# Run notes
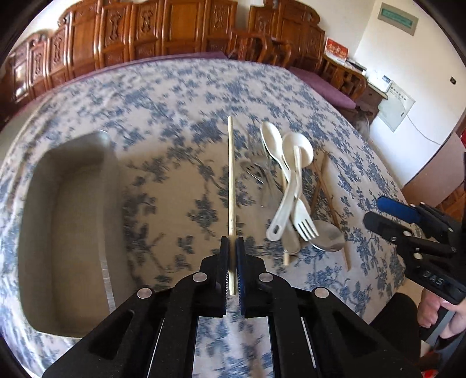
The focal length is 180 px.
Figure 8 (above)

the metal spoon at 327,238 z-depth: 17.6 cm
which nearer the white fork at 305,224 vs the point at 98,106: the white fork at 305,224
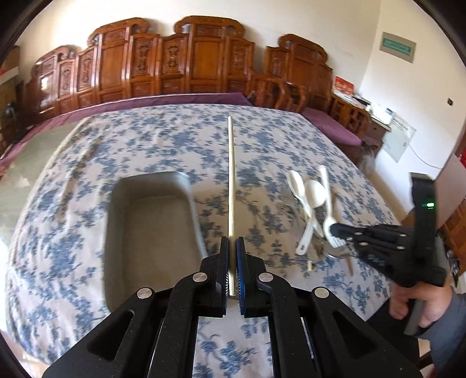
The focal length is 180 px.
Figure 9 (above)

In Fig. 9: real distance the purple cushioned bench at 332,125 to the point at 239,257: 131.2 cm
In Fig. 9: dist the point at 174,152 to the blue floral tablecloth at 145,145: 8.4 cm
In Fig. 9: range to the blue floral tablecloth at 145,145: 39.5 cm
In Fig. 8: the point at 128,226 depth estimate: 16.2 cm
